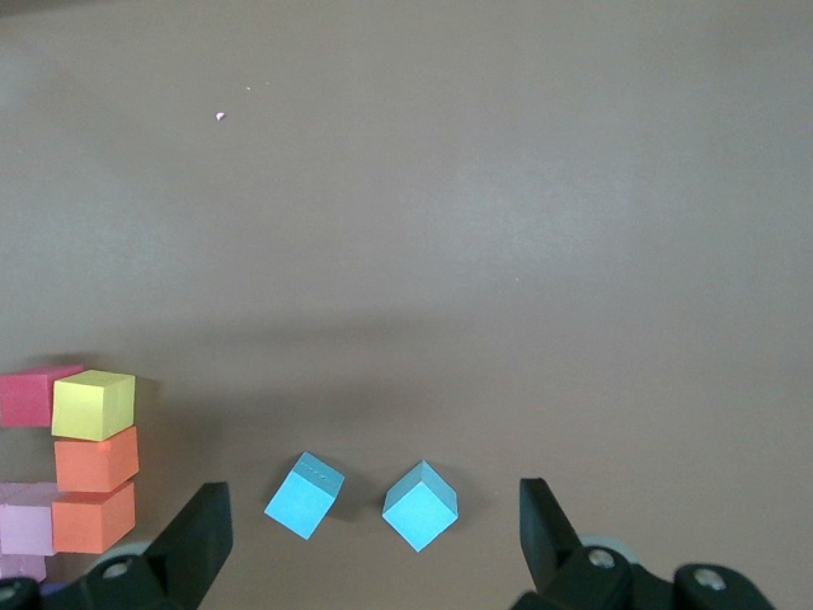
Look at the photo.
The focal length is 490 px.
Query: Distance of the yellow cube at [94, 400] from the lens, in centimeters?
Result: roughly 55 cm
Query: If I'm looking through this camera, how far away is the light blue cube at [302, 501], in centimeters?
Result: roughly 55 cm
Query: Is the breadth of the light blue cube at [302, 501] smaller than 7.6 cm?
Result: yep
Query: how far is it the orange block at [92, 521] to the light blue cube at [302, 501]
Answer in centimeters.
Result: roughly 24 cm
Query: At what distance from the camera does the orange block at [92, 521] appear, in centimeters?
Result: roughly 55 cm
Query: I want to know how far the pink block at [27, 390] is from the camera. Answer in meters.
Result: roughly 0.55 m
